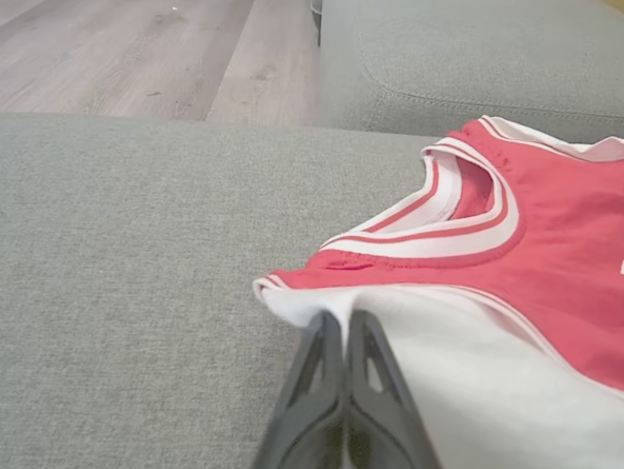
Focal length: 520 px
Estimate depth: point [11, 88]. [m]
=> Approximately 1.316 metres
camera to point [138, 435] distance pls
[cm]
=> Approximately 16.6 centimetres
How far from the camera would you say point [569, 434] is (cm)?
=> Approximately 11.8 centimetres
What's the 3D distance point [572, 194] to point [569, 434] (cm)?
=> Approximately 19.0 centimetres
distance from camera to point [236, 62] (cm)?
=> Approximately 158.1 centimetres
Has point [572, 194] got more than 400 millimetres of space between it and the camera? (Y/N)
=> N
